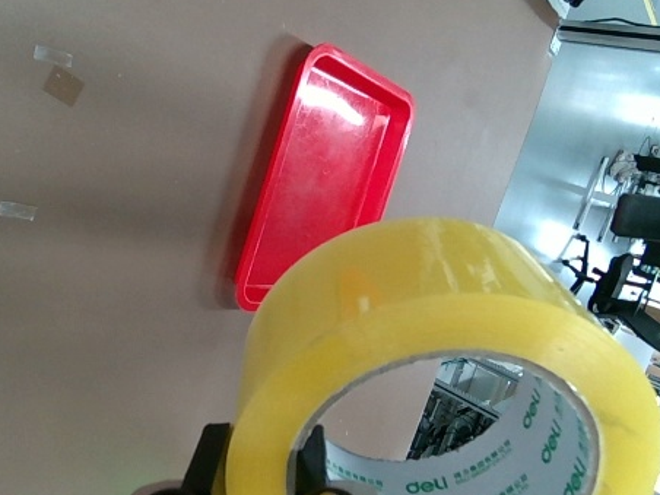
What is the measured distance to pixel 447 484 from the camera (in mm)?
190

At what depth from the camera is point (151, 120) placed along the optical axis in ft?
1.778

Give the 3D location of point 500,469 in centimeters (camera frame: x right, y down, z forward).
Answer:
(5.4, 7.1, 18.4)

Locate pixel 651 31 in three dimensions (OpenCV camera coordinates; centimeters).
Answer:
(67.5, -45.5, 121.3)

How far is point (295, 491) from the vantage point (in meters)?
0.136

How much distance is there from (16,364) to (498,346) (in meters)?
0.518

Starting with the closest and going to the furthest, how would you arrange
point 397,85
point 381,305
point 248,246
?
point 381,305 → point 248,246 → point 397,85

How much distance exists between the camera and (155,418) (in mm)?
690

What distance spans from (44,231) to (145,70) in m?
0.174

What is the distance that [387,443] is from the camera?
1.347 m

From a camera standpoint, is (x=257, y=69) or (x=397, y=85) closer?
(x=257, y=69)

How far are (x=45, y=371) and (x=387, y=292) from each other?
51.9cm

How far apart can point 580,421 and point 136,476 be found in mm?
676

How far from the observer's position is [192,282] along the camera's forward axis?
2.168 ft

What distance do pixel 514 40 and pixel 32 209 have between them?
973 mm

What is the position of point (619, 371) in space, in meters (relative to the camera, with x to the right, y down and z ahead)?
(0.067, 0.029, 0.135)

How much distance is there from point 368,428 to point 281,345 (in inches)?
45.51

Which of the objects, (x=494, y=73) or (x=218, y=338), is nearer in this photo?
(x=218, y=338)

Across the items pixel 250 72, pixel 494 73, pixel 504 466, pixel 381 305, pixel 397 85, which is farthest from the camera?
pixel 494 73

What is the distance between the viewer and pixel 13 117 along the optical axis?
44.0 centimetres

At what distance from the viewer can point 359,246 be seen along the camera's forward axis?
156 millimetres

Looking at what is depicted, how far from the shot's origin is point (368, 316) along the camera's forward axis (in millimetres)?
128

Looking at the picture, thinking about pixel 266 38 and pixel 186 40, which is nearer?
pixel 186 40
